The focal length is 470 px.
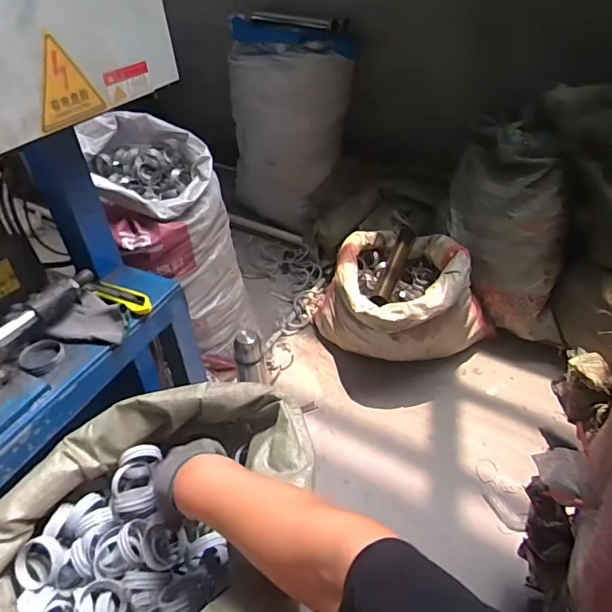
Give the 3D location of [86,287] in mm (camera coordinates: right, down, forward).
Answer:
(-386, -36, 866)

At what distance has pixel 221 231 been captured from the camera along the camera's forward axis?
4.141 feet

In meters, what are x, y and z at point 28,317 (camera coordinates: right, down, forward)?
(-0.415, 0.014, 0.746)

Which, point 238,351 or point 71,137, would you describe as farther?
point 238,351

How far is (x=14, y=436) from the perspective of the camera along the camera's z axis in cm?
68.4

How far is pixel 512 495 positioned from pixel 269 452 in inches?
29.33

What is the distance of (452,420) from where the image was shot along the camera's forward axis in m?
1.260

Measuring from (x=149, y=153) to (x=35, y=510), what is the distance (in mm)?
886

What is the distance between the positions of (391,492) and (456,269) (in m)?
0.577

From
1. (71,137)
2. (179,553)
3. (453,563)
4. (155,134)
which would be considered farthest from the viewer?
(155,134)

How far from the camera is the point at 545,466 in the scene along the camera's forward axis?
703 millimetres

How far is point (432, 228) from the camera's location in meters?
1.573

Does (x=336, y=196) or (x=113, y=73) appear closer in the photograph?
(x=113, y=73)

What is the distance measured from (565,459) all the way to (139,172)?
114.5 cm

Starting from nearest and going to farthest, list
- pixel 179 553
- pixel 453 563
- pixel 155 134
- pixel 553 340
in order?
pixel 179 553 < pixel 453 563 < pixel 155 134 < pixel 553 340

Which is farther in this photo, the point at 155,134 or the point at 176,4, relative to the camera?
the point at 176,4

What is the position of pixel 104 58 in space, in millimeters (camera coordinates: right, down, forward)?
(-291, -362, 680)

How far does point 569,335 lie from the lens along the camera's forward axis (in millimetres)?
1421

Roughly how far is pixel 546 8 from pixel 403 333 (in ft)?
3.332

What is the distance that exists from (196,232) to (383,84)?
3.881ft

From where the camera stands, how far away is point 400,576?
38.0 centimetres

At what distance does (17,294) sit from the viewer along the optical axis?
87.1 centimetres

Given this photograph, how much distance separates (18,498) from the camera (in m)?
0.665
